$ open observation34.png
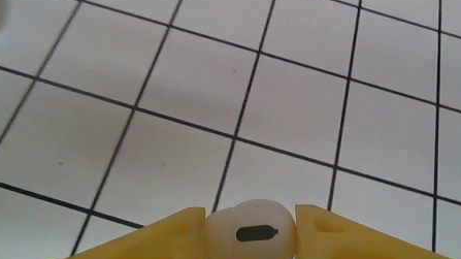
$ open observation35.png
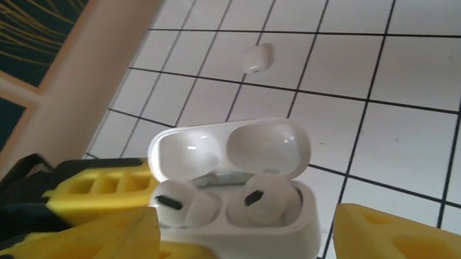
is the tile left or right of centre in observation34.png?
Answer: Left.
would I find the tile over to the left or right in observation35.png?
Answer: Right.
